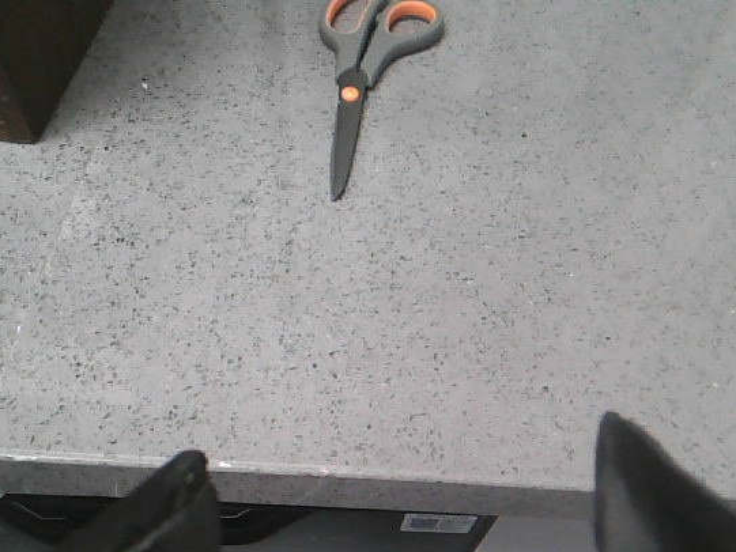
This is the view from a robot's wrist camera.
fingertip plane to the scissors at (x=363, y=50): 36 cm
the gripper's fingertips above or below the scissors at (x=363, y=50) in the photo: Below
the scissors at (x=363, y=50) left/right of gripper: Left
